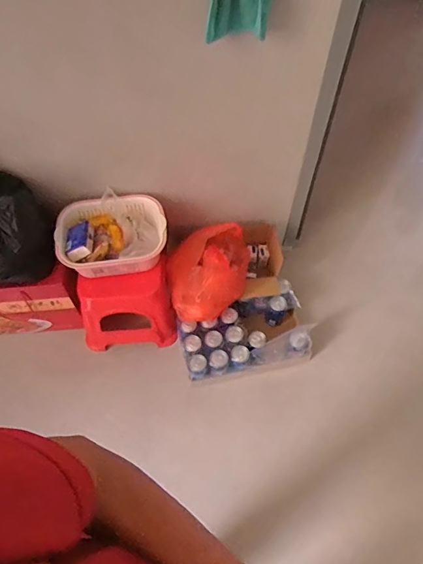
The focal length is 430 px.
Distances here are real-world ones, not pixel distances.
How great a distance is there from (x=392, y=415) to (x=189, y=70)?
125.4cm

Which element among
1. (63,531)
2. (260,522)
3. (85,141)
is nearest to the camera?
(63,531)

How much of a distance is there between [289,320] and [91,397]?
0.73 meters

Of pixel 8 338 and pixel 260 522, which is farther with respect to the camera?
pixel 8 338

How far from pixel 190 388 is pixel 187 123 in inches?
33.83

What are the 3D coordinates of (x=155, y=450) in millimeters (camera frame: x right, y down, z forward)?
(-177, 536, 1364)

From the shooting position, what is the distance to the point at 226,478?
1.27m

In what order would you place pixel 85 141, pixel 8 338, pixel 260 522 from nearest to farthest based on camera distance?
pixel 260 522, pixel 85 141, pixel 8 338

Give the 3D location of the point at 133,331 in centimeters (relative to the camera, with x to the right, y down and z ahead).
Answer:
(-24.9, 15.9, 136.9)

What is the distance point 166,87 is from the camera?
4.361 feet

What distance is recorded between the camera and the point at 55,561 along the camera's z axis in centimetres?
24.9

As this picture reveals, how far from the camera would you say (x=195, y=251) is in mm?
1256

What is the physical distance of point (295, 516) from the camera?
3.857 ft

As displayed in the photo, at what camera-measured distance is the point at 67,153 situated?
1325 millimetres

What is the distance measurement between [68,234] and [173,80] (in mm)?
586

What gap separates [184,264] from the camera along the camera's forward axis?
4.194 ft

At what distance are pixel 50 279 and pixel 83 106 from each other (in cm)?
51.4

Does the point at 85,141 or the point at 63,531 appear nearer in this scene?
the point at 63,531

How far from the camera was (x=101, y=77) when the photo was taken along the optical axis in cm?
123.8

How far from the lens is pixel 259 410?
134.8cm

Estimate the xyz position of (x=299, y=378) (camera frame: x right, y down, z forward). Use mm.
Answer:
(294, 322, 1426)

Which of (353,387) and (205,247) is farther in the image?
(353,387)

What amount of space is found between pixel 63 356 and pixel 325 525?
96.4 cm
